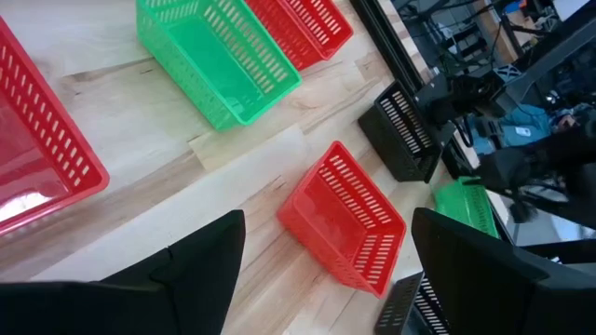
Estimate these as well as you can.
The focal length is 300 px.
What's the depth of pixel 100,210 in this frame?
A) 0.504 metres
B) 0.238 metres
B) 0.238 metres
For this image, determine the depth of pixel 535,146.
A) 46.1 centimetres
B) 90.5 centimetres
A) 46.1 centimetres
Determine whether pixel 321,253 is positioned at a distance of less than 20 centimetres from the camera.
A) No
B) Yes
A) No
